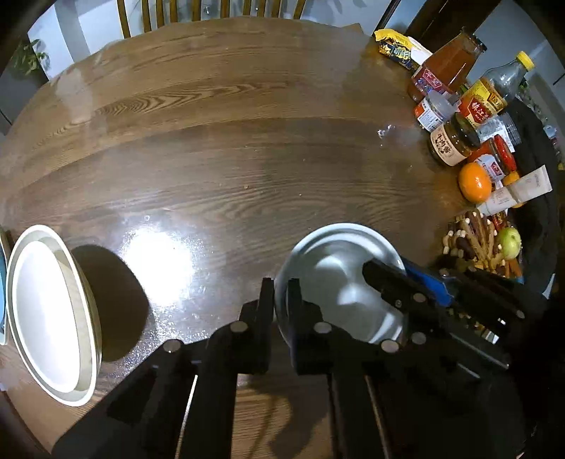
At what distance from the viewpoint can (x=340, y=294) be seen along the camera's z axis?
5.38 inches

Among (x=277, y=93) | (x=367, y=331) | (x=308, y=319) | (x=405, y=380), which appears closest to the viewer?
(x=405, y=380)

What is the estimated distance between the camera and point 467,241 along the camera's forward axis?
0.587 ft

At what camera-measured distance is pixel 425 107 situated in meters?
0.220

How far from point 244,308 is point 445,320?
96 millimetres

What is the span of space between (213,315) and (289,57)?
32.8cm

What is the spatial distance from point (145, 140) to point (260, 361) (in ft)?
0.694

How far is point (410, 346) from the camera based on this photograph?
6.4 centimetres

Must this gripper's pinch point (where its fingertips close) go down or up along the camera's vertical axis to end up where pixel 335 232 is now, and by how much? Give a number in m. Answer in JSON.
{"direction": "up", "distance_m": 0.033}

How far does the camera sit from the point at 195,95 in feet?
0.625

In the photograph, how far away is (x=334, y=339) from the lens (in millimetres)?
72

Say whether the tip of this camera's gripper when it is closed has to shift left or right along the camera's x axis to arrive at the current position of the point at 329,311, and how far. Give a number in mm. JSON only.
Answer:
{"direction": "right", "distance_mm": 30}

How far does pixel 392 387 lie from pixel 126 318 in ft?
0.598

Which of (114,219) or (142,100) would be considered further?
(142,100)

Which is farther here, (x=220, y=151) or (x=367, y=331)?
(x=220, y=151)

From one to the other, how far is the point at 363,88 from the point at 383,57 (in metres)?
0.181

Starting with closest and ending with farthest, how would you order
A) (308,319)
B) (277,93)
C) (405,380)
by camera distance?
(405,380), (308,319), (277,93)

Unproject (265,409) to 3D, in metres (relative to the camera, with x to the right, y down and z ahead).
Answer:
(-0.015, 0.146, 0.132)

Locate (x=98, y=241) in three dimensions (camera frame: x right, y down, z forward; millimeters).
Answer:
(-163, 10, 138)

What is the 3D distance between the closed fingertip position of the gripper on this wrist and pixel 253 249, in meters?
0.045

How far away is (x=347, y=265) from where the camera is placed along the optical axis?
0.137m

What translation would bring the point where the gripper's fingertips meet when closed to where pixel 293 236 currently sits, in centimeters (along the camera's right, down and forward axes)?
(0.8, -3.0, 4.2)

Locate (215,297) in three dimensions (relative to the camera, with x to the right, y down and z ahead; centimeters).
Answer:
(-5.1, 4.9, 15.0)

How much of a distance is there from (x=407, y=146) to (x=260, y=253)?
22.5 centimetres

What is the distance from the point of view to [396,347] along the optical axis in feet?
0.209

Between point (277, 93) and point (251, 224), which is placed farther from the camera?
point (277, 93)

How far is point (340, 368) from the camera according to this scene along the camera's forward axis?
0.187 feet
